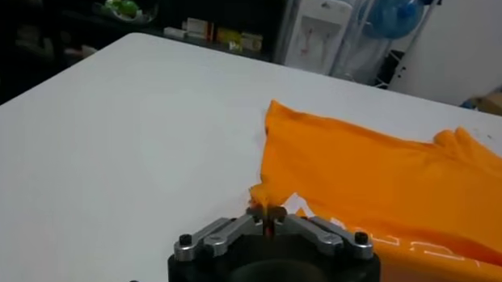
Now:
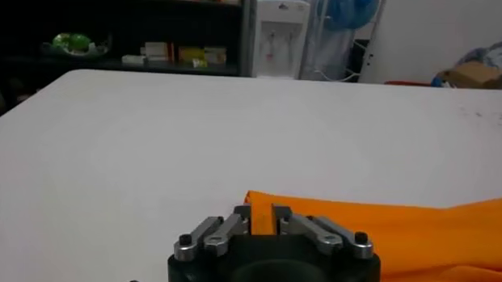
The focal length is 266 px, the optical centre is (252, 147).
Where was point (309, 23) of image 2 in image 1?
[348, 26]
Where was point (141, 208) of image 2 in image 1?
[185, 150]
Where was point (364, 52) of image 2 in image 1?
[397, 63]
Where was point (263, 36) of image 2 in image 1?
[301, 31]
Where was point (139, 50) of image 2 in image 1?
[181, 24]
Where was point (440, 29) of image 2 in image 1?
[482, 54]
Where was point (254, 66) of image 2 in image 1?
[287, 58]
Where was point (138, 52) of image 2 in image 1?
[180, 27]
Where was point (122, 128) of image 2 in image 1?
[172, 88]
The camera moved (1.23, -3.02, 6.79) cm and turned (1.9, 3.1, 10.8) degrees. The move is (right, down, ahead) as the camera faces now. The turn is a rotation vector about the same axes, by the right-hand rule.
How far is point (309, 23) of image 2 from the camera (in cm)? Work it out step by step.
Match in image 1: (348, 26)
Lens distortion: small
With the camera's turn undone = (348, 26) rotated by (-1.9, -3.1, -10.8) degrees = (308, 24)
Parallax in x = 308 - 309 = -1 px, too small to triangulate
Estimated depth ≈ 161.8 cm
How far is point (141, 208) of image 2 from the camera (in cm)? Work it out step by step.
Match in image 1: (185, 150)
Lens distortion: small
With the camera's turn undone = (185, 150) rotated by (-1.9, -3.1, -10.8) degrees = (172, 173)
Parallax in y = 173 - 208 = -35 px
Pixels from centre = 173 - 147 = 26 px
Depth = (focal length * move down - pixels from centre * move ahead) / parallax = (266 * (-3.02) - 26 * 6.79) / (-35) = (-803.32 - 176.54) / (-35) = -979.86 / (-35) = 28.0 cm
